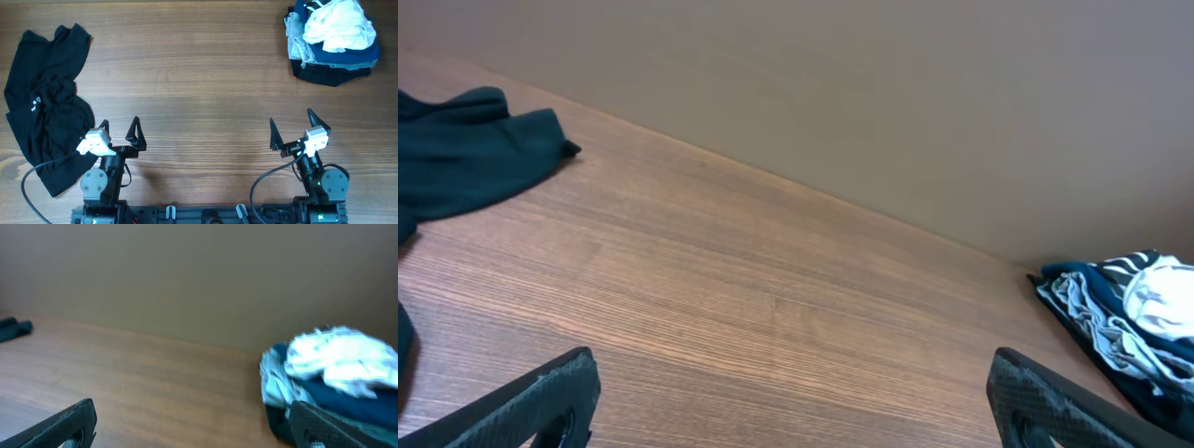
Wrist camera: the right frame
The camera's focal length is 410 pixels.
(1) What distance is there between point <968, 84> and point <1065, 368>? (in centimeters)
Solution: 38.8
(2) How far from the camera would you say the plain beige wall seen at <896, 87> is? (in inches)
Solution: 21.8
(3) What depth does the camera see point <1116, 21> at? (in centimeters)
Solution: 50.1
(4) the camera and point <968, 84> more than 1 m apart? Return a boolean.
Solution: False
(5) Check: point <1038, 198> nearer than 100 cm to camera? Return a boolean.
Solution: True
